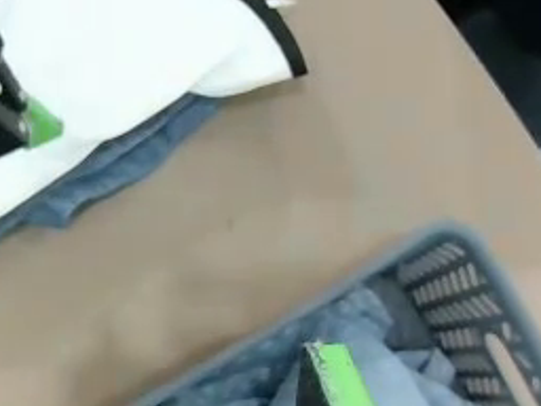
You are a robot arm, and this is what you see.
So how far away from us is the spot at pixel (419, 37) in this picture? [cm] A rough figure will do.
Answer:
52
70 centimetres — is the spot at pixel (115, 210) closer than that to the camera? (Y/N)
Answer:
Y.
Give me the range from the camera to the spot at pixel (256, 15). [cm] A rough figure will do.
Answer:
43
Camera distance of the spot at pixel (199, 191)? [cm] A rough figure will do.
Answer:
48
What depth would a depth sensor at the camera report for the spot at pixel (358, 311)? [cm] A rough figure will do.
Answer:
44
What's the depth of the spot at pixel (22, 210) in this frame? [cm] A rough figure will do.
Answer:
43
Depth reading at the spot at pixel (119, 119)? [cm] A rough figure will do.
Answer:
42
